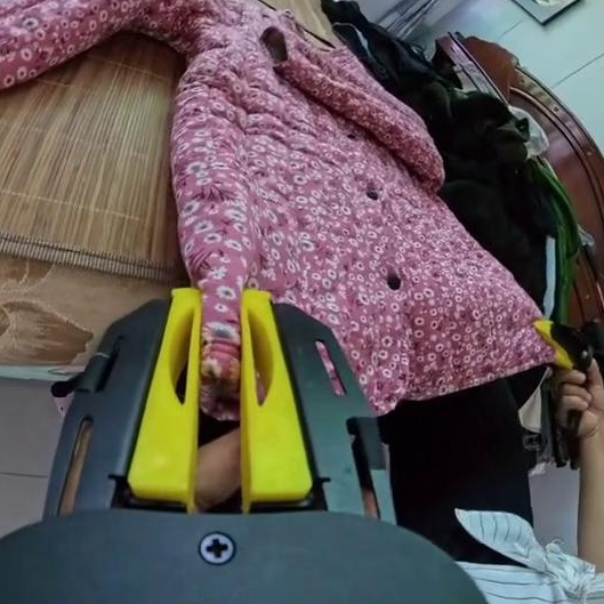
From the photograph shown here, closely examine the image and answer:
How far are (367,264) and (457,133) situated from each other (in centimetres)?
69.7

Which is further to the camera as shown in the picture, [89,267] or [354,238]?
[354,238]

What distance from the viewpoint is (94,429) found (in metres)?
0.061

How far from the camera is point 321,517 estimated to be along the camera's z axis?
54 mm

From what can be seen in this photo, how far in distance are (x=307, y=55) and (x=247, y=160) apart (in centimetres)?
28.2

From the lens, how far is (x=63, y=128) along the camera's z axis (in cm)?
19.5

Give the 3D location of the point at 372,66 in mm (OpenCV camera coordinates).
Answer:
(255, -697, 832)

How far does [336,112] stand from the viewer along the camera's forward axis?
46.5 centimetres

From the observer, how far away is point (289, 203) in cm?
29.9

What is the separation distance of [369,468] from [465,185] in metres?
0.867

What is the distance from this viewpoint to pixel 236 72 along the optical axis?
0.968 feet

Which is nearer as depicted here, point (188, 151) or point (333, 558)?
point (333, 558)

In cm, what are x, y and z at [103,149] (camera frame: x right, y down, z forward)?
(-16.1, -13.2, 21.7)

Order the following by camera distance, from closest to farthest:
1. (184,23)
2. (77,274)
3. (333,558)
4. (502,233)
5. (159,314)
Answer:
(333,558) → (159,314) → (77,274) → (184,23) → (502,233)

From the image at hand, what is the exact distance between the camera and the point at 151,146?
25.1cm

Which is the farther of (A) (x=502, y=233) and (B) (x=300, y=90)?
(A) (x=502, y=233)

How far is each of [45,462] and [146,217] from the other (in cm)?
79.4

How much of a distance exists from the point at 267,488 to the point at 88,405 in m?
0.048

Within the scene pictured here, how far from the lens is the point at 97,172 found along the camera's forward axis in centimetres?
20.7

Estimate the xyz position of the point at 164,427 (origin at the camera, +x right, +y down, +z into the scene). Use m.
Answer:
(-0.031, 0.030, 0.067)

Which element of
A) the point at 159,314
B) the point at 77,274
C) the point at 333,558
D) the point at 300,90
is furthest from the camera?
the point at 300,90

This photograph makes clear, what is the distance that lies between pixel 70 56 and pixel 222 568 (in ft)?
1.250

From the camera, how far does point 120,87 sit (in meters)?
0.249
